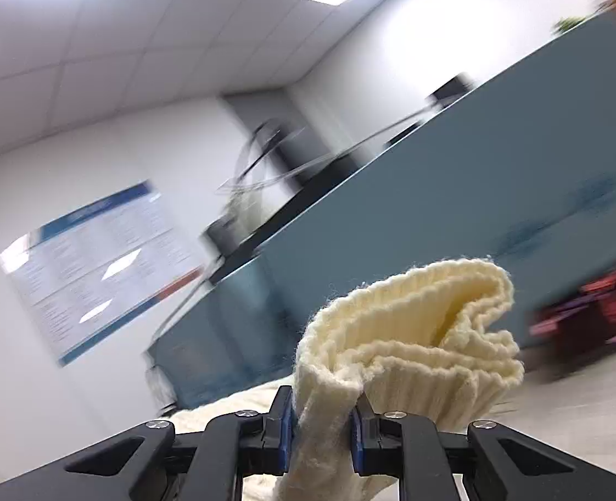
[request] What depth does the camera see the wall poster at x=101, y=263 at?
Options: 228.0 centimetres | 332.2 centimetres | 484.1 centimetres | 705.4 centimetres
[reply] 228.0 centimetres
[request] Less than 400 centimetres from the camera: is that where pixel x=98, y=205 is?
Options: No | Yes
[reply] Yes
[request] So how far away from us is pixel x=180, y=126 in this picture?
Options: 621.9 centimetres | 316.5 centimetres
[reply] 316.5 centimetres
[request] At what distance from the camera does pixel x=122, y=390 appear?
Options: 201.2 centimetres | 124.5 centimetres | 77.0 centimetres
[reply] 201.2 centimetres
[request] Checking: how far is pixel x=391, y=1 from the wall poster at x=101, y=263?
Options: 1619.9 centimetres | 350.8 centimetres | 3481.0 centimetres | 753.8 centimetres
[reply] 350.8 centimetres
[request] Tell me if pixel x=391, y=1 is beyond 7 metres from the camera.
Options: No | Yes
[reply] No
